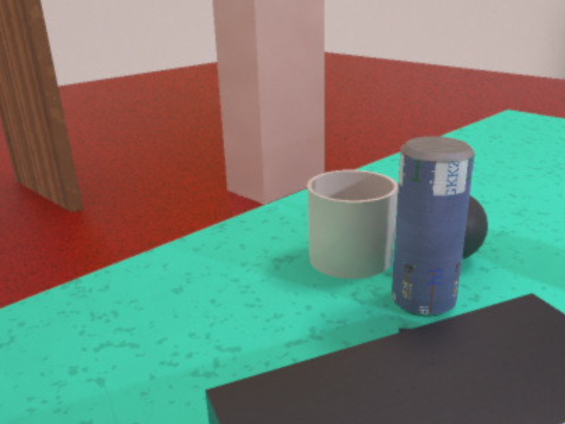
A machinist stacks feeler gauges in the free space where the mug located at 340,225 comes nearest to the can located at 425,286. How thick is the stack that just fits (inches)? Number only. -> 1.1
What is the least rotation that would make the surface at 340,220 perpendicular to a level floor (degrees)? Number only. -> 1
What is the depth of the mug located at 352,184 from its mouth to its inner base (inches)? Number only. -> 2.8
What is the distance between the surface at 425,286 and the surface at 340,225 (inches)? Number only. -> 3.6
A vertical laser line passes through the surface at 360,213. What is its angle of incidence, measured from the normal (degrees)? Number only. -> 90
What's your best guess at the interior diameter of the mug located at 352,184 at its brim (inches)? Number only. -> 2.9
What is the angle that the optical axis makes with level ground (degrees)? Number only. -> 23
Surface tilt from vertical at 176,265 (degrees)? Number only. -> 90
